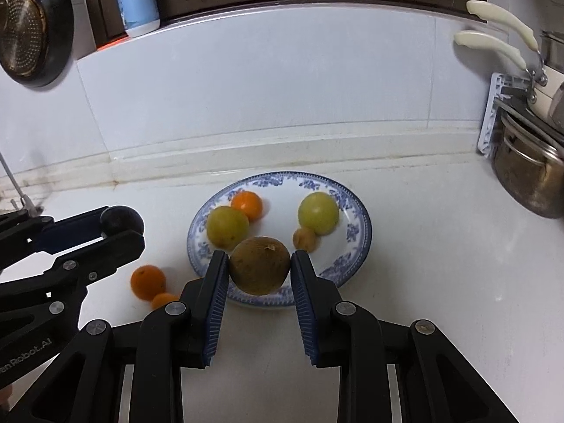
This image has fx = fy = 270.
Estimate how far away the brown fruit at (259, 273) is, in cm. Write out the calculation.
Actual size ≈ 2.6 cm
Edge pixels: (259, 236), (259, 295)
Apparent size = 295 - 236 = 59 px
Distance = focal length · actual size / apparent size = 270 · 2.6 / 59 = 11.9 cm
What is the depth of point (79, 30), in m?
0.326
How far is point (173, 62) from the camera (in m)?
0.352
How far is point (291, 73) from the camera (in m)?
0.362
